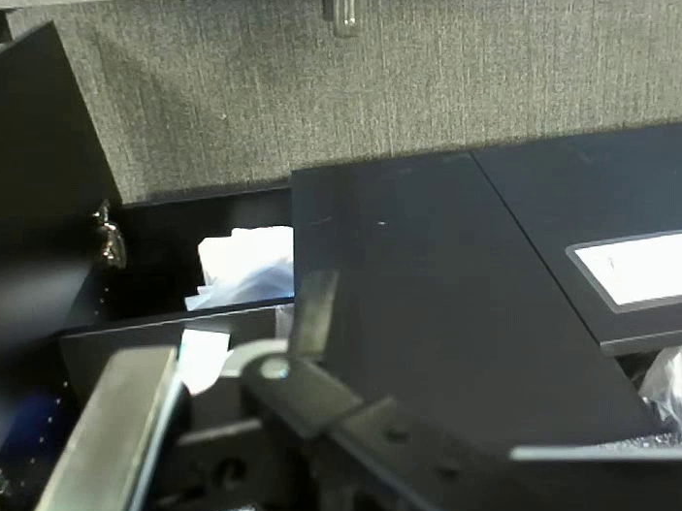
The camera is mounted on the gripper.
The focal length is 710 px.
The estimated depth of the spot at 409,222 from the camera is 101.0 centimetres.
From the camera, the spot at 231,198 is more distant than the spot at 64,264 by 24.6 centimetres.
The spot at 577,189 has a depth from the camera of 104.9 centimetres.
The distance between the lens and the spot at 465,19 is 120.7 centimetres.
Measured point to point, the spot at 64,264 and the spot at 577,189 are 73.0 centimetres apart.
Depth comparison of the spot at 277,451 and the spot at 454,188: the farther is the spot at 454,188.
